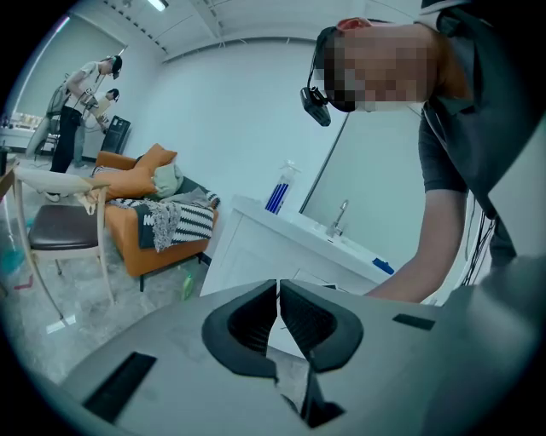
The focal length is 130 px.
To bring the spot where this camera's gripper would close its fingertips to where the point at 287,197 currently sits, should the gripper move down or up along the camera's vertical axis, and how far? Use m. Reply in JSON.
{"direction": "up", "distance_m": 0.206}

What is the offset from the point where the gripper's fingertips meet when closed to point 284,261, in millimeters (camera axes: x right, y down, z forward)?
(24, 109, 363)

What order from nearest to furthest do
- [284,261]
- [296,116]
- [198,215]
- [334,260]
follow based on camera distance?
1. [334,260]
2. [284,261]
3. [198,215]
4. [296,116]

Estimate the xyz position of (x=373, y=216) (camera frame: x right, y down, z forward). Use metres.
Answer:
(0.853, -0.013, 0.979)

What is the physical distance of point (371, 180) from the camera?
0.960 m

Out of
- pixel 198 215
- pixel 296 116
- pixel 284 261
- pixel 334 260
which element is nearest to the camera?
pixel 334 260

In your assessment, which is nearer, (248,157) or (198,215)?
(198,215)

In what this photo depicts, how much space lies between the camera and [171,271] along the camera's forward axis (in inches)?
31.43

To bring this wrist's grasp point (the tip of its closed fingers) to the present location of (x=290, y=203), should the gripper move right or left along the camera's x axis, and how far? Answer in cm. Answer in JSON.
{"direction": "right", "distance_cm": 9.6}

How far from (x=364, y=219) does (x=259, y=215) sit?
0.995m

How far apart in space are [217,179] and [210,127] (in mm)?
565

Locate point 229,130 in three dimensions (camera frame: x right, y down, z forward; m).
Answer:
(-0.408, -0.776, 0.977)

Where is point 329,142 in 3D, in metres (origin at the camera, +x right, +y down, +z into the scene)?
(0.397, -0.562, 0.836)

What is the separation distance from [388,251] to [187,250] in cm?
171.4

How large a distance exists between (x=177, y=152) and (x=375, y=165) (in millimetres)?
1986

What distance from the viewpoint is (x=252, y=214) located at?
0.449m

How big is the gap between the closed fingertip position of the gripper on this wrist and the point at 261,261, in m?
0.404

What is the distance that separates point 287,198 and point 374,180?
0.806 m

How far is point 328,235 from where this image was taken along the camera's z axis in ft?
2.661

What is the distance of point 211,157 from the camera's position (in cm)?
102.4

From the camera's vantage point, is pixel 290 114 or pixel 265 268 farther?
pixel 290 114

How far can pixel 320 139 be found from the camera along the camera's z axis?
2.777 ft

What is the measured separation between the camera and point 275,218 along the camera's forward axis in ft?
1.432

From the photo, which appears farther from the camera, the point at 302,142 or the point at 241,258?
the point at 302,142

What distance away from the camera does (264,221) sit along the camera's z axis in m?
0.443

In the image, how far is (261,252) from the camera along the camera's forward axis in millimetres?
487

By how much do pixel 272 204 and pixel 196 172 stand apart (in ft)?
3.258
